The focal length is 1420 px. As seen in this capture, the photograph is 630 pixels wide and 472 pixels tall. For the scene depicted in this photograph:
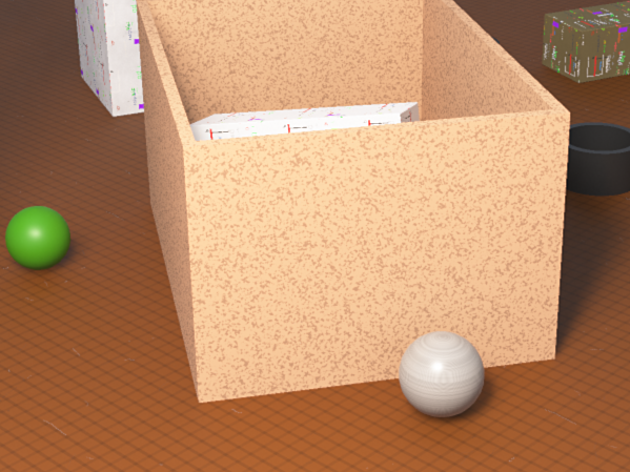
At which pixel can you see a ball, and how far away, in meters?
(38,238), 1.318 meters

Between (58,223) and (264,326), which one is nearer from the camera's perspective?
(264,326)

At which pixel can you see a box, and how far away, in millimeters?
[611, 40], 1801 millimeters

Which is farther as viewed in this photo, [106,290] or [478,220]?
[106,290]

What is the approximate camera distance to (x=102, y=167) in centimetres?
158.0

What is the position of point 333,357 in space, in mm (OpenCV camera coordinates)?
(15, 98, 1143)

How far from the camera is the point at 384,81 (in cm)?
147.4

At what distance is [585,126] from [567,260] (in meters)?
0.242

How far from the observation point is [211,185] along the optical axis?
1.058 m

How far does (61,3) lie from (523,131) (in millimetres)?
1241

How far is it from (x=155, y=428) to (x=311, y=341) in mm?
141

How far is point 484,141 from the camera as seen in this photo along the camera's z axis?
1088mm

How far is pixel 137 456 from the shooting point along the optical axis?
3.508 ft

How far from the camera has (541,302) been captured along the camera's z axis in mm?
1161

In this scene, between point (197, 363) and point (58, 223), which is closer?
point (197, 363)

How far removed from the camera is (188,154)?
3.425 ft

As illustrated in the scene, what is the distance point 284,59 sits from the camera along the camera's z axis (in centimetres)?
144.2

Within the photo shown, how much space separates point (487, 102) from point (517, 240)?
0.182 m

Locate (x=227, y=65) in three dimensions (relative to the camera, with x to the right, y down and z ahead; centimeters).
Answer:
(-8.8, -17.2, 143.2)
